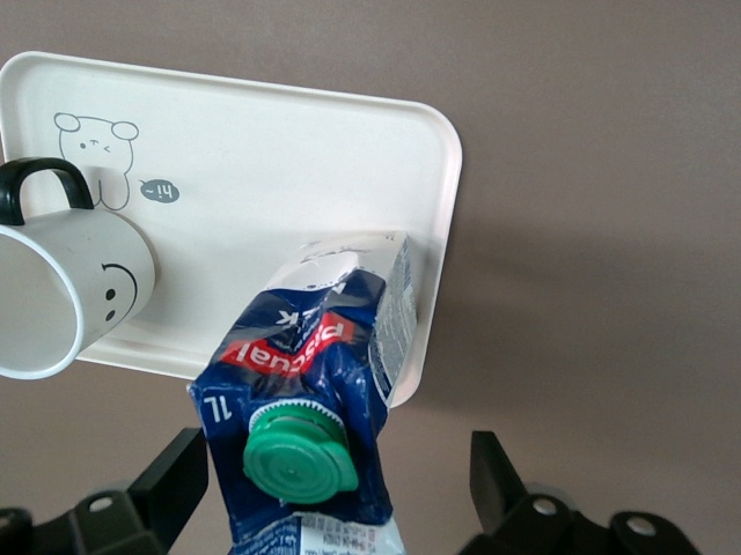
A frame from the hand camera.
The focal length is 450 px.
If we moved the cup instead of the camera, which way sideways would it need to go to be horizontally centred in the photo?
right
Which side of the image would the cup move toward on its way to the green cap at pixel x=296, y=459, the left or the right?
right
Depth relative to the camera, the black handle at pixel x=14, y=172 vs the green cap at pixel x=296, y=459: closer or farther?
farther
Which way across the photo must the green cap at pixel x=296, y=459 be dragged so that it reaches the black handle? Answer right or left.
left
Quick one: in the image, is the cup down or up from the green cap at pixel x=296, y=459?
up
